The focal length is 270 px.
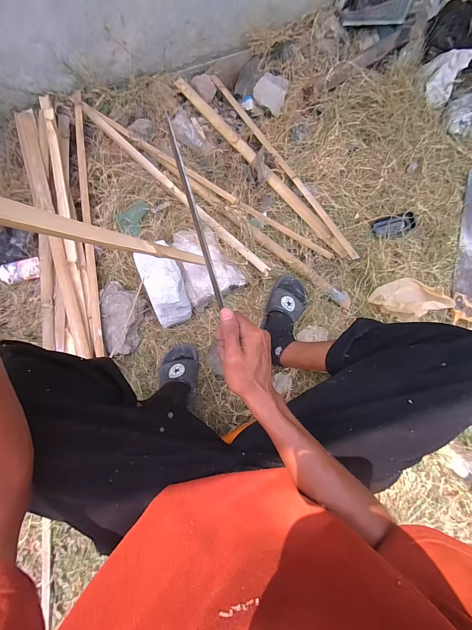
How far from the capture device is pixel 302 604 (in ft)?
0.658

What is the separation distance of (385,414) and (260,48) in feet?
3.455

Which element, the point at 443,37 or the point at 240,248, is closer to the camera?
the point at 240,248

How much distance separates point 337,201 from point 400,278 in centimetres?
28.3

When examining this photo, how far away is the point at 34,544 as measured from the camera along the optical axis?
691 millimetres

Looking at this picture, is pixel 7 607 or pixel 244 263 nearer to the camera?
pixel 7 607

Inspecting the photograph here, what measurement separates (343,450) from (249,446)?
160mm

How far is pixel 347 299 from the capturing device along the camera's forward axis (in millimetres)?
749

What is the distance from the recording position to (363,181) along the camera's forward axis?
2.580 feet

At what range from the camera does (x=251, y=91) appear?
85.2cm

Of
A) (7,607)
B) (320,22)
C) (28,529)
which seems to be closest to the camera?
(7,607)

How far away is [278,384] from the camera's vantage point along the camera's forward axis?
729 mm

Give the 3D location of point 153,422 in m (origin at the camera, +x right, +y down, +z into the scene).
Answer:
(-0.117, 0.153, 0.391)

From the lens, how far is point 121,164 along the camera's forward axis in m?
0.775

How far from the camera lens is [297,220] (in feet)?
2.585

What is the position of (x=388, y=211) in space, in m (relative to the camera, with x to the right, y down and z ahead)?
(0.431, -0.291, 0.773)

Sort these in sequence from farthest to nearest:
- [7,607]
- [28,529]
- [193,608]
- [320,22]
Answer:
[320,22]
[28,529]
[193,608]
[7,607]

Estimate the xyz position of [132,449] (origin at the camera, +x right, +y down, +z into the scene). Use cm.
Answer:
(-13.6, 17.8, 36.1)

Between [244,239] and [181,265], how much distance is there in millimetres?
189

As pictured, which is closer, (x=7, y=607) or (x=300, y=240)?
(x=7, y=607)

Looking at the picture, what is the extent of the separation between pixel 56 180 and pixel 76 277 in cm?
25.9

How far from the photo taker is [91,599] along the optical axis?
0.704 feet

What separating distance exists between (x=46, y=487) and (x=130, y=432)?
100 mm
